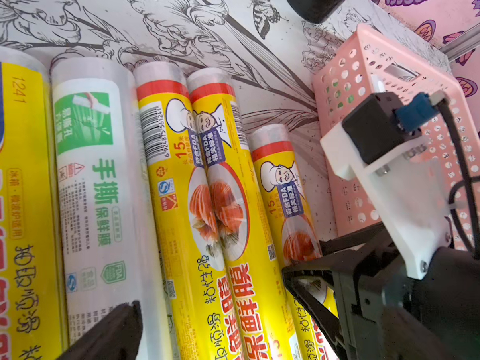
[request] Is the roll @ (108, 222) closer to the image's right edge than to its left edge?
[reply] no
[request] Ignoring the half of the frame that the roll is missing from, which half remains to look at, left or right?
[reply] left
[request] If a crop mistakenly cut the part of the pink basket @ (353, 79) out of the photo, which half was removed, right or left?
[reply] right
